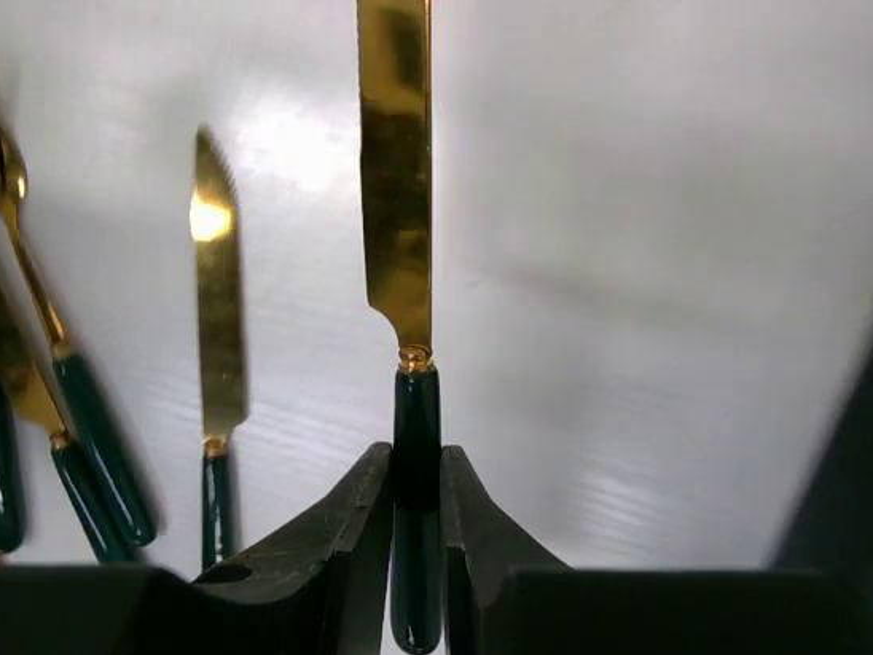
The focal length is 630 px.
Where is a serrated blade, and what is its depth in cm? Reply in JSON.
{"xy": [392, 24], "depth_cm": 11.4}
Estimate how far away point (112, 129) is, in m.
0.208
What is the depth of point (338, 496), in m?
0.108
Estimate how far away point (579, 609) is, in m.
0.033
